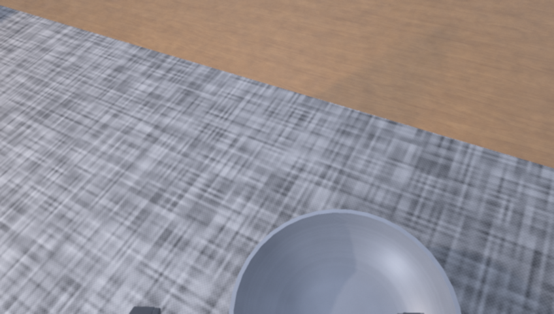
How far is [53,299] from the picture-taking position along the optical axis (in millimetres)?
310

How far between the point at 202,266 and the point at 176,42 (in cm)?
162.6

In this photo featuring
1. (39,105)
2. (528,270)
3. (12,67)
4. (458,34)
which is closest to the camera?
(528,270)

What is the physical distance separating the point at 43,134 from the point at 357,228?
14.26 inches

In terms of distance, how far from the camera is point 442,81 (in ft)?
4.58

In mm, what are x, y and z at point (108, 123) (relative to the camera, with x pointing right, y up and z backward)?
(-188, 37, -428)

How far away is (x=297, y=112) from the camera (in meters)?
0.40

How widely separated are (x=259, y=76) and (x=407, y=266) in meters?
1.34

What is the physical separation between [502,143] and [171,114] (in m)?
1.13

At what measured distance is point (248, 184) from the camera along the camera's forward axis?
0.35 metres

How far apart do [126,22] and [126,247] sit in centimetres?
186.6

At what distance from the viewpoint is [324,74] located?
4.914ft

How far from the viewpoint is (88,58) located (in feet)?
1.67

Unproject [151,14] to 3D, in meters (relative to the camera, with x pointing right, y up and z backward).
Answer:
(-0.636, 0.722, -1.939)

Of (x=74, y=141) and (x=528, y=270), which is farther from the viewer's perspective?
(x=74, y=141)

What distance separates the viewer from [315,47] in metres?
1.61

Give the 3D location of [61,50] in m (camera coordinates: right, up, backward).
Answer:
(-0.297, 0.147, -0.530)

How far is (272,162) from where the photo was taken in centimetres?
36.5

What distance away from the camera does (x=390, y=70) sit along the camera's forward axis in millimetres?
1463

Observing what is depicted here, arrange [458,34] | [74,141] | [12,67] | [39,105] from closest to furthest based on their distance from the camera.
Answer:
[74,141], [39,105], [12,67], [458,34]

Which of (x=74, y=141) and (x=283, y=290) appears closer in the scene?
(x=283, y=290)

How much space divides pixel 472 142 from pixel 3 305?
1248 millimetres

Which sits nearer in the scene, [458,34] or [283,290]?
[283,290]
